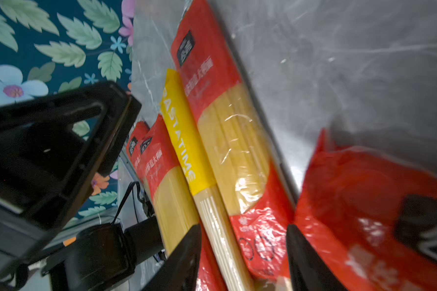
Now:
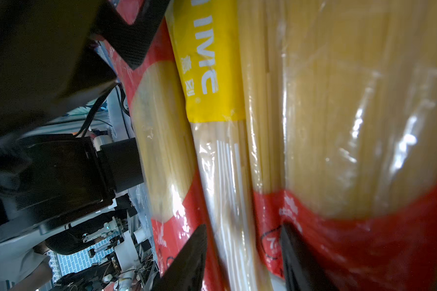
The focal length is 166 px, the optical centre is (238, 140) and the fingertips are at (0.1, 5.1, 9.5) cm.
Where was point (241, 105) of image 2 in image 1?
[210, 177]
